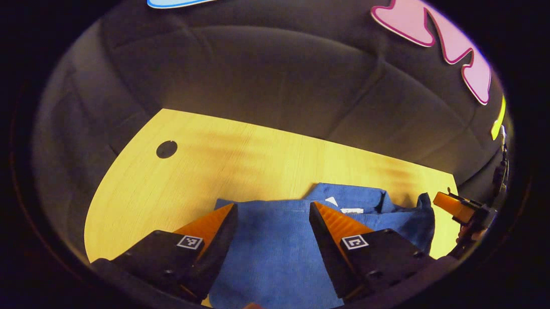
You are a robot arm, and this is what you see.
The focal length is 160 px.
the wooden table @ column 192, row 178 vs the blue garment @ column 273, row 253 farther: wooden table
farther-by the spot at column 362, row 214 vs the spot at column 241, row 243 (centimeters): 4.5
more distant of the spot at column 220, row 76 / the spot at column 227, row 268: spot at column 220, row 76
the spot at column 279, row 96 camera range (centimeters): 29.1
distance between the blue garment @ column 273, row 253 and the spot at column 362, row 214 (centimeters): 18.6
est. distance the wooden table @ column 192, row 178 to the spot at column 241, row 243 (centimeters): 17.5
